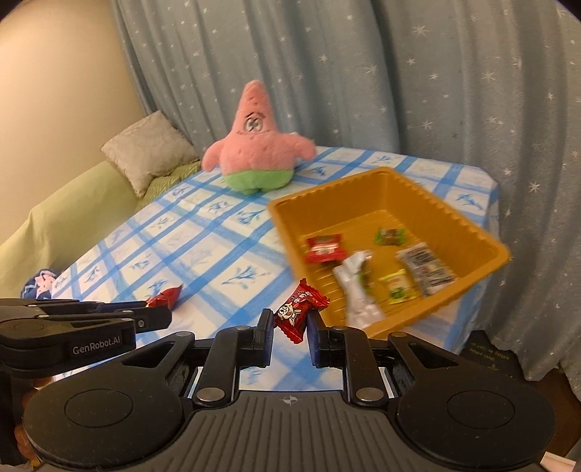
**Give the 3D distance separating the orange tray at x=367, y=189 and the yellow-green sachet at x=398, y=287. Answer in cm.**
19.1 cm

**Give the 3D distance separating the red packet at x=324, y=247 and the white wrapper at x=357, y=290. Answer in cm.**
8.0 cm

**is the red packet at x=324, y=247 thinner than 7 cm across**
Yes

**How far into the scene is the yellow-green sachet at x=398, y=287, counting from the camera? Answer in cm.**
29.1 cm

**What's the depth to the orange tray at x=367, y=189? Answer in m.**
0.420 m

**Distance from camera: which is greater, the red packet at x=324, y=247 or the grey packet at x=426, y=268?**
The red packet

